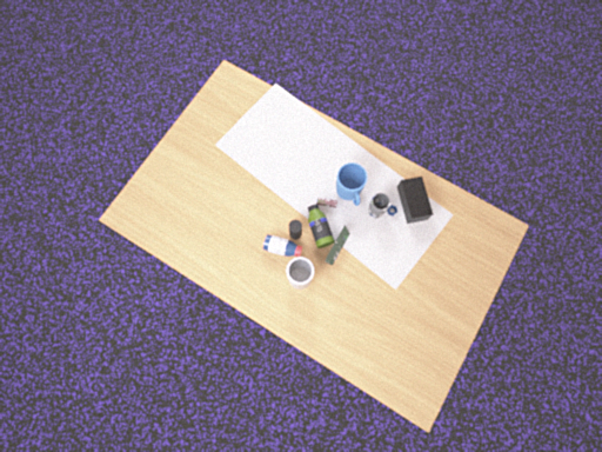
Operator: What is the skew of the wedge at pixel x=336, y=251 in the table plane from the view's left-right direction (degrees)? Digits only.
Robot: 60
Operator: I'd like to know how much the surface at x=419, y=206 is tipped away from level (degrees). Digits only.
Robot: 0
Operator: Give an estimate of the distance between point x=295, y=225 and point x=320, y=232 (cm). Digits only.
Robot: 7
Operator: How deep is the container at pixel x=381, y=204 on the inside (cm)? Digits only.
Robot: 7
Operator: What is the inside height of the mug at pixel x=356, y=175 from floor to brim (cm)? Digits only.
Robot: 9
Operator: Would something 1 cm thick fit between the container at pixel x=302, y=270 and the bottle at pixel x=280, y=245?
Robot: yes
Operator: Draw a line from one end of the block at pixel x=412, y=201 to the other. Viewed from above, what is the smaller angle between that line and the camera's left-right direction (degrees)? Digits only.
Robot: 79
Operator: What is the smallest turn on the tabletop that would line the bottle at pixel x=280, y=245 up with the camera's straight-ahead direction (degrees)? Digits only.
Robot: 74
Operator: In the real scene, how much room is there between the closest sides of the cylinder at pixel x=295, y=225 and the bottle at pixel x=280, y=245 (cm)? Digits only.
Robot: 1
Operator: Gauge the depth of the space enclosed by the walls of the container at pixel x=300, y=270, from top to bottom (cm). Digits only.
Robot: 10
